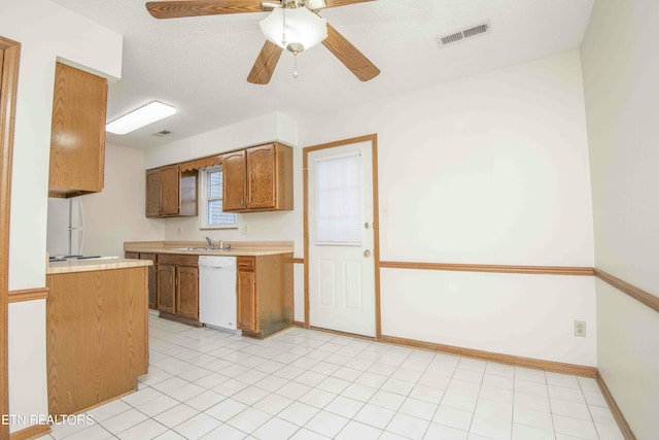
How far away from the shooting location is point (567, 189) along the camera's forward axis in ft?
7.59

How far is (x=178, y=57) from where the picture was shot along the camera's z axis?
2332 millimetres

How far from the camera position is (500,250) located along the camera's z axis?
2543 mm

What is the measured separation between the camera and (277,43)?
1.46m

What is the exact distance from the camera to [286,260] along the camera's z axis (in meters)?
3.66

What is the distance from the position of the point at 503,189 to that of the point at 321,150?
1941 millimetres

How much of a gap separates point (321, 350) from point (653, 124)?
8.98 feet

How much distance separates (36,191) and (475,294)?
3.21 metres

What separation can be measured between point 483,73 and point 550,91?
545mm

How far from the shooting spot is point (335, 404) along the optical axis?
6.39 feet

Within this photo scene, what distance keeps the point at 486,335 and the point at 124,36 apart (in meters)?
3.62

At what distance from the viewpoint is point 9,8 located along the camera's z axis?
1.64 m

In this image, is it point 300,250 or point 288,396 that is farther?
point 300,250

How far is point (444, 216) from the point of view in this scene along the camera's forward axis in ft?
9.11

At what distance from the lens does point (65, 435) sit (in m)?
1.66

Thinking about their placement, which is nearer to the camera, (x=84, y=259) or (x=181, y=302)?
(x=84, y=259)

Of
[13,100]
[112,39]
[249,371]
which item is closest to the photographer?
[13,100]

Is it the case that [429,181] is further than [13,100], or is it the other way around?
[429,181]

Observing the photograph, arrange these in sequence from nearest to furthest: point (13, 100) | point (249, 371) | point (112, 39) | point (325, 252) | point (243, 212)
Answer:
point (13, 100)
point (112, 39)
point (249, 371)
point (325, 252)
point (243, 212)

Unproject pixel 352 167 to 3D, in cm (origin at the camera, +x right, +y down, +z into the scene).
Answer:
(26, -58, 330)

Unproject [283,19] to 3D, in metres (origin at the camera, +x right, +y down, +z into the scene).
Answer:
(-0.21, -0.90, 1.34)

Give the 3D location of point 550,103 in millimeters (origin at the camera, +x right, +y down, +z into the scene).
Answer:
(1763, -929, 2383)

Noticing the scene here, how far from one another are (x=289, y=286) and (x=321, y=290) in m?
0.45
